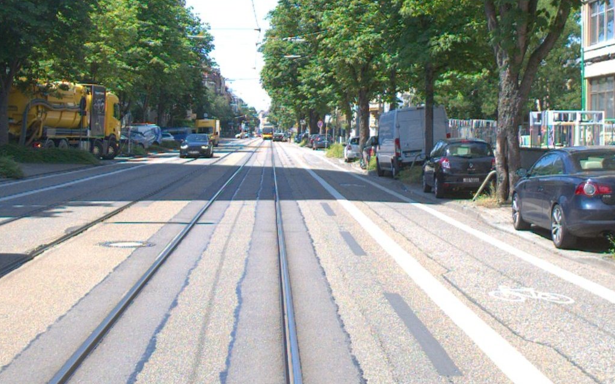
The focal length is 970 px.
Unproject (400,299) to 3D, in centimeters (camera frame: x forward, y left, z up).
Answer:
(905, -86, -95)

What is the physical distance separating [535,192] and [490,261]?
3.96 m

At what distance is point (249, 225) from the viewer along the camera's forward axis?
15940 millimetres

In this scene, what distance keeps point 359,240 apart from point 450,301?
484cm

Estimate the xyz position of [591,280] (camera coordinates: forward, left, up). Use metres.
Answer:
(10.79, -3.13, -0.92)

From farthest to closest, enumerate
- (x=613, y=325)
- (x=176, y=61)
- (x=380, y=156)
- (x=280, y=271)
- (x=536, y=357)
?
1. (x=176, y=61)
2. (x=380, y=156)
3. (x=280, y=271)
4. (x=613, y=325)
5. (x=536, y=357)

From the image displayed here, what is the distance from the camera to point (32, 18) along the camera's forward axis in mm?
39909

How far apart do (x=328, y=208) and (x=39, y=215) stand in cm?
564

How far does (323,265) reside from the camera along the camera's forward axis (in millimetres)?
11243

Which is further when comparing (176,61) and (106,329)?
(176,61)

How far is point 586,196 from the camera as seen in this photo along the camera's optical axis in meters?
13.7

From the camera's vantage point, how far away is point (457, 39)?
2900 centimetres

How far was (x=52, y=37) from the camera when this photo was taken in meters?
44.3

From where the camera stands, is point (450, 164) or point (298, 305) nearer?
point (298, 305)

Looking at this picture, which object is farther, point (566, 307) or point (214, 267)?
point (214, 267)

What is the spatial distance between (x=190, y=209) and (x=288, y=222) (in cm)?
308

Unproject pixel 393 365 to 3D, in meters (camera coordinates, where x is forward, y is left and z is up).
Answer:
(6.49, -0.57, -1.09)

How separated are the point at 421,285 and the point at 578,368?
3330 mm

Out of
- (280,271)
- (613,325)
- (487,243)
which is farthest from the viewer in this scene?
(487,243)

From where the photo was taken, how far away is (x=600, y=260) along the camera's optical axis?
12360 millimetres

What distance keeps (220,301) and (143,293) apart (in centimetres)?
79

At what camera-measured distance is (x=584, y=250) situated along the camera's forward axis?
1391cm

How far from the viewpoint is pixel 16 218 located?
55.3 ft
